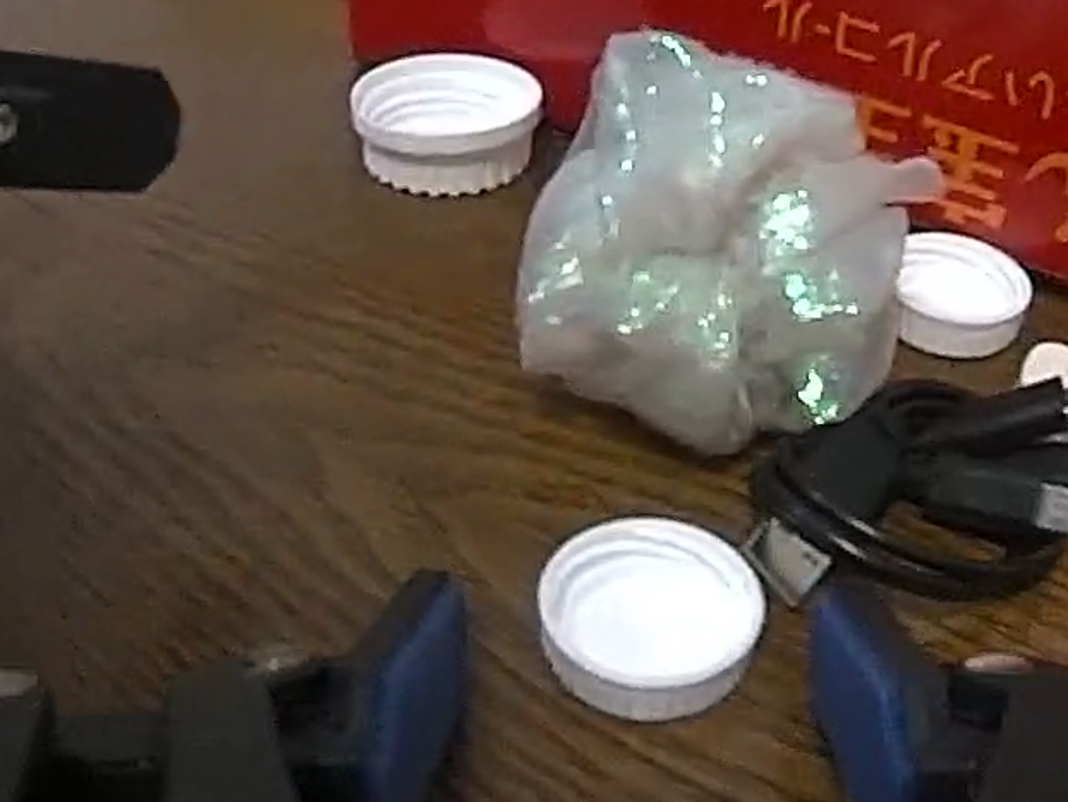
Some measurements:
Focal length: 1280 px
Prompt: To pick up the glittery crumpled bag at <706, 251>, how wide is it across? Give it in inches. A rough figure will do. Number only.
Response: 2

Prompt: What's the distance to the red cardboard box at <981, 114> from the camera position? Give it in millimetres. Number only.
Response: 232

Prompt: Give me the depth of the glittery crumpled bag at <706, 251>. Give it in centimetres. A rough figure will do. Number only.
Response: 18

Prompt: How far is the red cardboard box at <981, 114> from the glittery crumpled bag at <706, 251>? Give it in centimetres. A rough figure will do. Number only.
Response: 8

